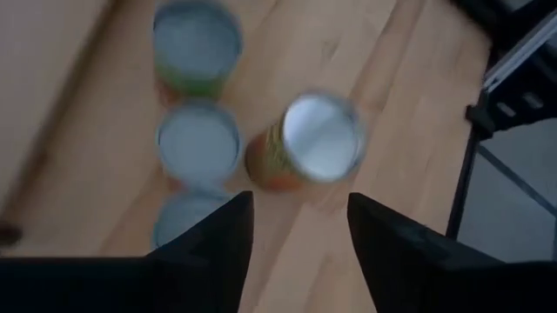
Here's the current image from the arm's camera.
- Not the length, the width: how wide is the small can at pixel x=197, y=134? [inches]
- 2.4 inches
- What's the distance from my viewpoint to the small can at pixel x=197, y=134? [inches]
- 8.5 inches
